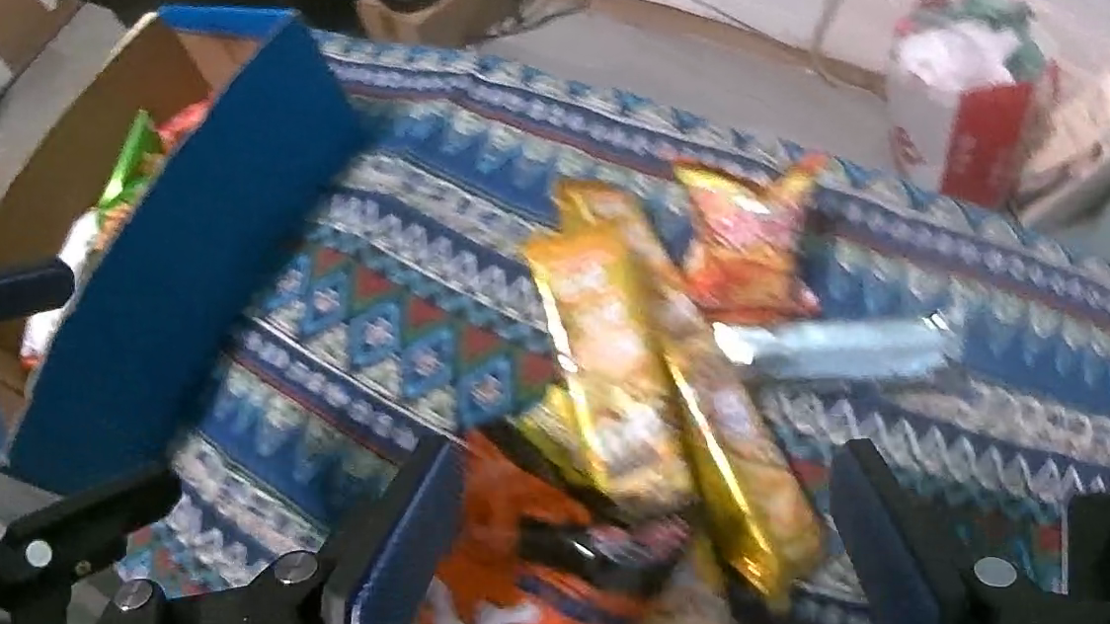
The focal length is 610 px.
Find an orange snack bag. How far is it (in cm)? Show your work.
Pixel: (740, 266)
Endpoints: (751, 182), (759, 319)
Span in the image = sqrt((759 - 751)**2 + (319 - 182)**2) = 137 px
True span ~ 6.6 cm
Depth = focal length * true span / span in the image = 610 * 6.6 / 137 = 29.4 cm
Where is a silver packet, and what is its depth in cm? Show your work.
Pixel: (888, 351)
Endpoints: (836, 320), (839, 381)
Span in the image = sqrt((839 - 836)**2 + (381 - 320)**2) = 61 px
True span ~ 3.0 cm
Depth = focal length * true span / span in the image = 610 * 3.0 / 61 = 30.0 cm
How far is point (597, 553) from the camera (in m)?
0.175
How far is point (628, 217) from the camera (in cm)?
30.5
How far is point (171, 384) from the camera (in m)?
0.272
